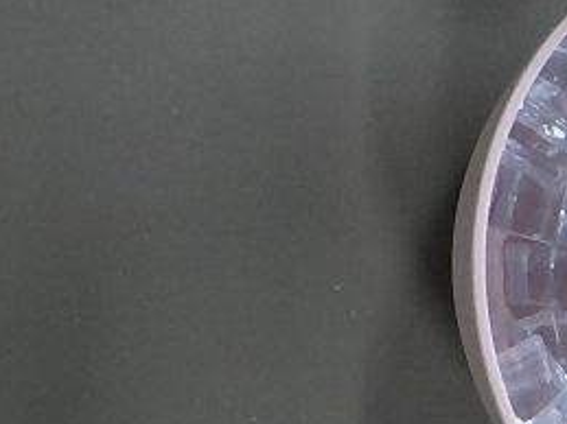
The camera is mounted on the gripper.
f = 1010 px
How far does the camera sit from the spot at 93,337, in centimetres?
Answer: It's about 34.9 cm away.
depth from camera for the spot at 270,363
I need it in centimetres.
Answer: 35.9 cm or so.
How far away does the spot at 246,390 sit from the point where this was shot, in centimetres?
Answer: About 35.7 cm from the camera.
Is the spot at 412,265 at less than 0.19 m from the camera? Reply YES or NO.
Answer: NO
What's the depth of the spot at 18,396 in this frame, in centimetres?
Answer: It's 34.4 cm away.
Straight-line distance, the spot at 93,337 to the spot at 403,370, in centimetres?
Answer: It comes to 10.8 cm.
